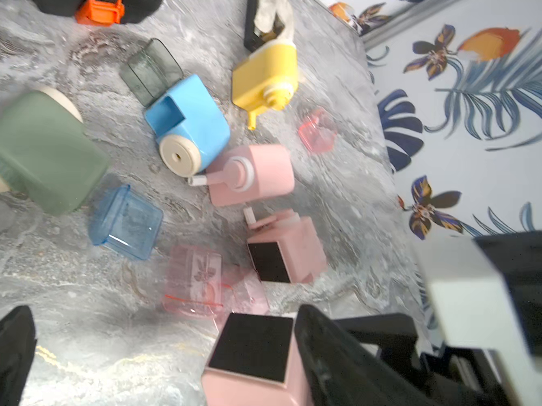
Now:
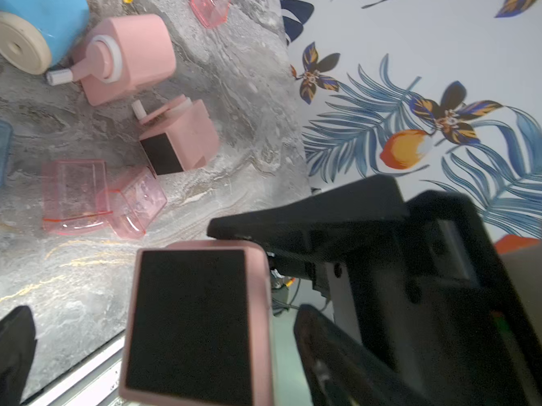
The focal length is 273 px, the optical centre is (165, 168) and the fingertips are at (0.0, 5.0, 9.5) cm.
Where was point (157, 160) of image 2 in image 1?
[261, 265]
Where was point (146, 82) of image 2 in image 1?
[270, 196]
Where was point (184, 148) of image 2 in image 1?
[293, 260]
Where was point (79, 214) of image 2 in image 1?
[191, 299]
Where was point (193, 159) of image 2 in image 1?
[300, 274]
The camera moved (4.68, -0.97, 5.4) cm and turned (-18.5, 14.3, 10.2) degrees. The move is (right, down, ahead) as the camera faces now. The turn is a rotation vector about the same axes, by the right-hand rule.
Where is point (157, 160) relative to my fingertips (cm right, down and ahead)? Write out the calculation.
In image 1: (261, 265)
Lens distortion: small
With the camera's turn undone = (261, 265) rotated by (18.5, -14.3, -10.2) degrees = (193, 160)
Shift in x = 193 − 157 = 36 px
Pixels from centre = 193 − 165 = 28 px
Depth = (focal length × move right − pixels from centre × move ahead) ÷ shift = (273 × 4.68 − 28 × 5.4) ÷ 36 = (1277.64 − 151.2) ÷ 36 = 1126.44 ÷ 36 = 31.3 cm
Right of the camera = (x − centre x) × depth ÷ focal length = (157 − 165) × 31.3 ÷ 273 = -0.9 cm
Down from the camera = (y − centre y) × depth ÷ focal length = (160 − 168) × 31.3 ÷ 273 = -0.9 cm
Offset = (right, down, depth) − fingertips = (-0.9, -0.9, 31.3) − (0.0, 5.0, 9.5) = (-0.9, -5.9, 21.8) cm
Between the fingers? no
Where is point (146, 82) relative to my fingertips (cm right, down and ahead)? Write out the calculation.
In image 1: (270, 196)
Lens distortion: small
With the camera's turn undone = (270, 196) rotated by (18.5, -14.3, -10.2) degrees = (194, 95)
Shift in x = 194 − 146 = 48 px
Pixels from centre = 194 − 165 = 29 px
Depth = (focal length × move right − pixels from centre × move ahead) ÷ shift = (273 × 4.68 − 29 × 5.4) ÷ 48 = (1277.64 − 156.6) ÷ 48 = 1121.04 ÷ 48 = 23.4 cm
Right of the camera ≈ -1.6 cm
Down from the camera ≈ -6.8 cm
Offset = (right, down, depth) − fingertips = (-1.6, -6.8, 23.4) − (0.0, 5.0, 9.5) = (-1.6, -11.8, 13.9) cm
Between the fingers? no
